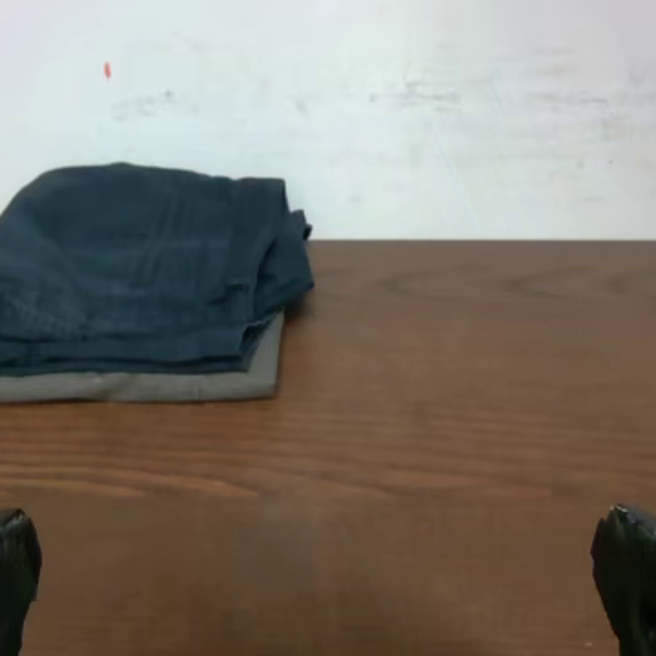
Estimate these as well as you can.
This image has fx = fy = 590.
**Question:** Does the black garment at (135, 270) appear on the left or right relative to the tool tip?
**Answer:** left

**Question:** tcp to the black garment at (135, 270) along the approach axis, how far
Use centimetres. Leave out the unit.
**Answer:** 35.4

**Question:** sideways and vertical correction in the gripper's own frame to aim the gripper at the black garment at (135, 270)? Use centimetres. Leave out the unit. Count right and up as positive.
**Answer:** (-14.0, -8.7)

